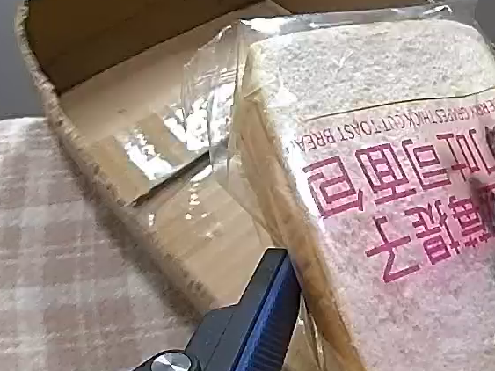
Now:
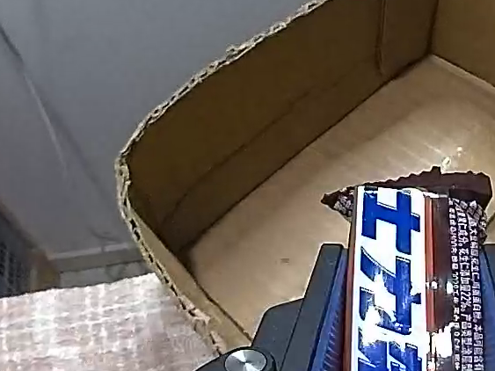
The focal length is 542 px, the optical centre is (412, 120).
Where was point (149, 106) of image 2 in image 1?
hidden
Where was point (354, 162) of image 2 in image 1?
[188, 59]
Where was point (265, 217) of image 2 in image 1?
[114, 85]
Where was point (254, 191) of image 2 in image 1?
[112, 68]
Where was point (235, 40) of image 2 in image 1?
hidden
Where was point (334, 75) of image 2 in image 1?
out of view
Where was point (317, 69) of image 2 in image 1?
out of view
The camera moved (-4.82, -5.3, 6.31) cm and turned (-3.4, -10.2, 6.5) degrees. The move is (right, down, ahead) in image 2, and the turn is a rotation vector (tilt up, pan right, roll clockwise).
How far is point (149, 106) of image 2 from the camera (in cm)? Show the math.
In image 1: hidden, so can't triangulate
Estimated depth ~ 58.9 cm
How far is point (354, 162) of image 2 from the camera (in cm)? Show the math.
In image 1: (188, 59)
Lens distortion: too large to triangulate
Estimated depth ~ 21.2 cm
